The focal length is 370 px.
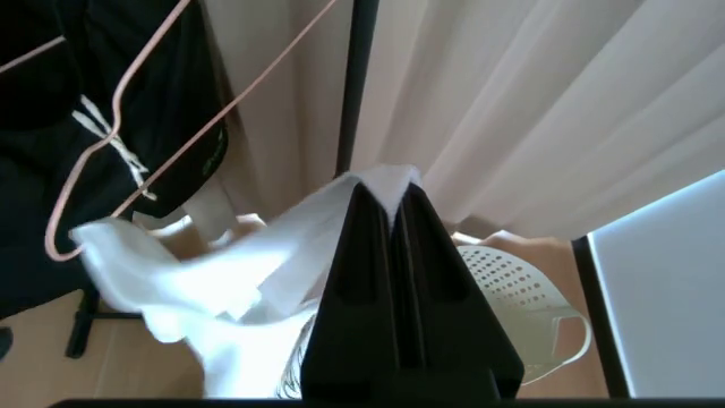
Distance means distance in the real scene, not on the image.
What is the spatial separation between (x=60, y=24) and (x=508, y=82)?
2.247 ft

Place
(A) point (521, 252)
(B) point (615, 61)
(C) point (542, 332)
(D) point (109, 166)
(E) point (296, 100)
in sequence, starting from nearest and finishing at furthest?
1. (D) point (109, 166)
2. (B) point (615, 61)
3. (E) point (296, 100)
4. (C) point (542, 332)
5. (A) point (521, 252)

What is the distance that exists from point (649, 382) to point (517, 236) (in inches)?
24.77

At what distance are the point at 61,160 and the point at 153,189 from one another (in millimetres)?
157

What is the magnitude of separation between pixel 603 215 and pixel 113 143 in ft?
4.688

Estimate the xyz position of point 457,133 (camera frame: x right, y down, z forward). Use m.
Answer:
(0.226, -0.167, 0.856)

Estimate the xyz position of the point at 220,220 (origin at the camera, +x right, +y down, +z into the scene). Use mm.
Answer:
(-461, 52, 1213)

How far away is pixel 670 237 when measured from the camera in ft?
3.752

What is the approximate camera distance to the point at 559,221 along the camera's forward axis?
1.336 metres

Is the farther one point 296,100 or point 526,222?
point 526,222

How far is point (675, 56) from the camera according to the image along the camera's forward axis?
626mm

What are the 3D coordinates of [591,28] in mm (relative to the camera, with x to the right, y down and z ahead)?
(370, -281, 580)

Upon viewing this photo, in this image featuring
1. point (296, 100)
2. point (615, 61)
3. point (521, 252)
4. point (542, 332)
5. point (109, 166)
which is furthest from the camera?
point (521, 252)

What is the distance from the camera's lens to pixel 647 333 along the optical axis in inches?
47.87

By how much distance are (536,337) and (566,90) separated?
0.787 meters

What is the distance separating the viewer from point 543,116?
2.553 feet

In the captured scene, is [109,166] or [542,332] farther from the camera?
[542,332]

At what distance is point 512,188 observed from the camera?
109.6 centimetres

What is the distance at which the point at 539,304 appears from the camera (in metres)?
1.173

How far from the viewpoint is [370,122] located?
85.9 centimetres

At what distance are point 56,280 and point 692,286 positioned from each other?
155.5 cm

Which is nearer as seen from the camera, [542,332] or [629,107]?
[629,107]

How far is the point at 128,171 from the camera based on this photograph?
1.779 feet
